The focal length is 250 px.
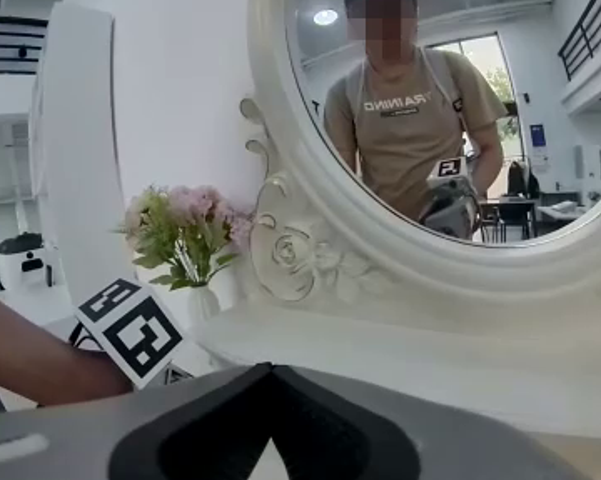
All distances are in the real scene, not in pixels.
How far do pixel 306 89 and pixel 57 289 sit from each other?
1.367 m

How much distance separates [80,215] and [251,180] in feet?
2.151

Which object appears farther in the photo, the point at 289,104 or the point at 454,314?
the point at 289,104

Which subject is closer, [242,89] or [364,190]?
[364,190]

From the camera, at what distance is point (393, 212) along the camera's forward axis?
0.894 feet

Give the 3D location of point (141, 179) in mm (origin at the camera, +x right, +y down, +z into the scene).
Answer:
(-469, -184, 653)

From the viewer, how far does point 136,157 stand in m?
0.649

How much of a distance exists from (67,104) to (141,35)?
33.5 centimetres

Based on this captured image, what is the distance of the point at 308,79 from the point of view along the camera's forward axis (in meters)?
0.307

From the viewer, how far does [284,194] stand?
0.332 m

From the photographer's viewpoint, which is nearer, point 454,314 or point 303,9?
point 454,314

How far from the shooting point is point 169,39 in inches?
18.96

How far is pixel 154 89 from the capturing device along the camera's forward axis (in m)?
0.544

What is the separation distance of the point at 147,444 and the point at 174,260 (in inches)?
15.81

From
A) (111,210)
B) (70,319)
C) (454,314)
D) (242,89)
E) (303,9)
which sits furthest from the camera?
(111,210)

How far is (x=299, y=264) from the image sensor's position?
0.327 m

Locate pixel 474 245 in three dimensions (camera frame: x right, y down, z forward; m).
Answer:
(0.177, 0.006, 0.234)

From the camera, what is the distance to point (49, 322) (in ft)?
1.758

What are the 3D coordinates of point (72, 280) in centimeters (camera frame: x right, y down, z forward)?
(-71.5, 13.0, 61.0)

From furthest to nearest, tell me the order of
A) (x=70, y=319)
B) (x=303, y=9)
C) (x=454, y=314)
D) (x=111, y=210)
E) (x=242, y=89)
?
1. (x=111, y=210)
2. (x=70, y=319)
3. (x=242, y=89)
4. (x=303, y=9)
5. (x=454, y=314)

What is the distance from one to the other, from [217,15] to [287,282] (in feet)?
1.735

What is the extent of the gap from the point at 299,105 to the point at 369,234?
181 mm

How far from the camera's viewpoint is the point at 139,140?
62.4 cm
